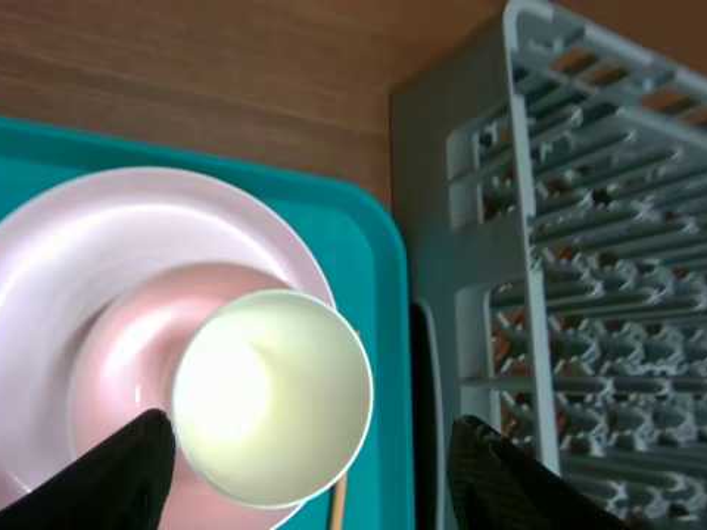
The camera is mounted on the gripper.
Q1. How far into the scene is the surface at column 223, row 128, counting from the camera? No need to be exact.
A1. 283 mm.

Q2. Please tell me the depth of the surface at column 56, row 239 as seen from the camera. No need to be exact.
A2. 214 mm.

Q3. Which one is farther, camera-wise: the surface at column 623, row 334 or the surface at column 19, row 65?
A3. The surface at column 623, row 334.

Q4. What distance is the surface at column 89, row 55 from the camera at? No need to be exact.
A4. 251 mm.

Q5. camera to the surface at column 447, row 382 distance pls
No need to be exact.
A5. 272 mm.

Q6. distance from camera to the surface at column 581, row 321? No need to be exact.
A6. 382 mm.

